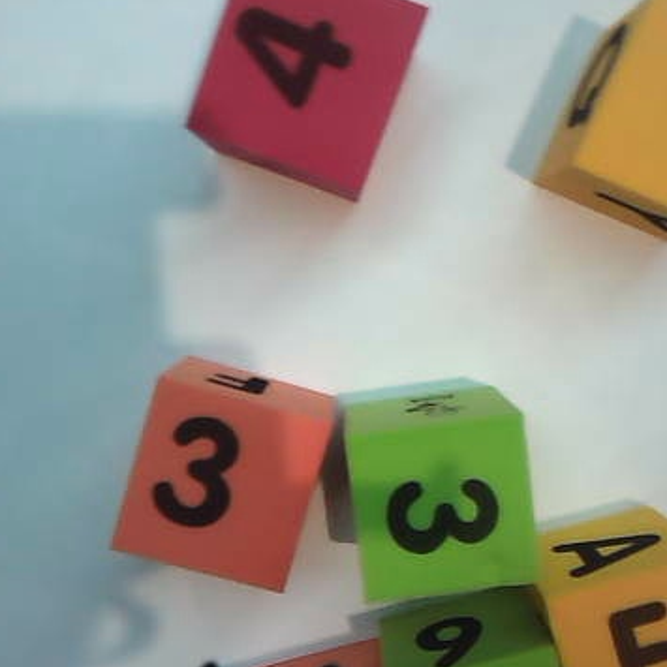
Suppose two copies of the red-orange block at (x=228, y=466) slid sideways at the same speed in opposite directions. Which way, left or right, is the one that exits the photo first going?
Left.
Facing the lens head-on, would the red-orange block at (x=228, y=466) be off to your left or right?
Right.
